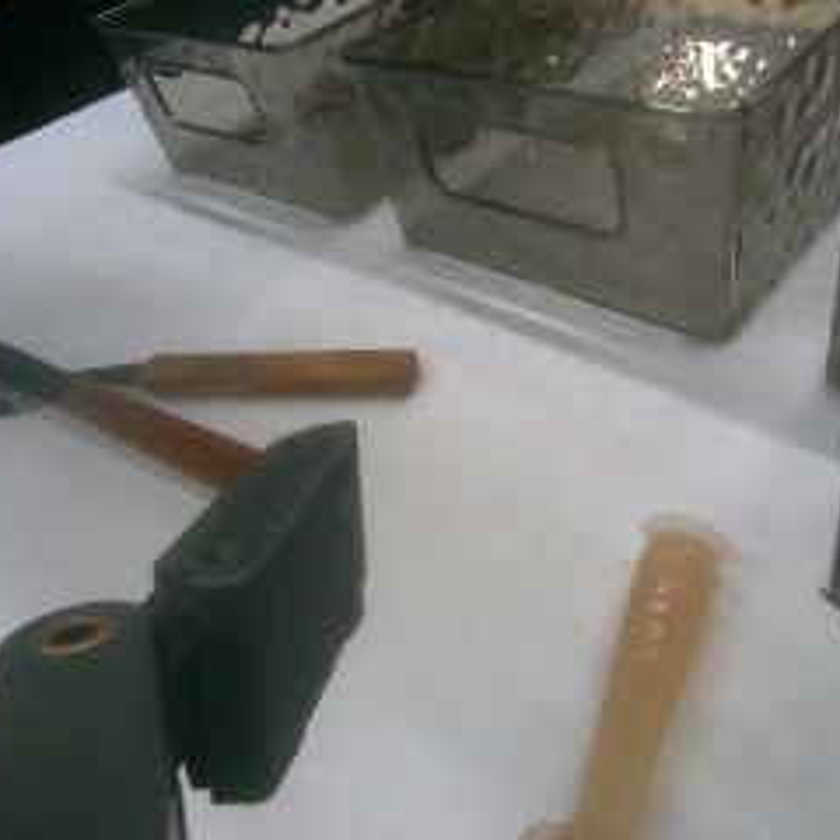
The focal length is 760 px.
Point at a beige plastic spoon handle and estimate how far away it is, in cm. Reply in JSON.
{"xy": [673, 582], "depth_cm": 17.8}
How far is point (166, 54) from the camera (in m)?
0.333
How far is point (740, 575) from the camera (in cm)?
18.5
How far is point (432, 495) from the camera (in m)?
0.218
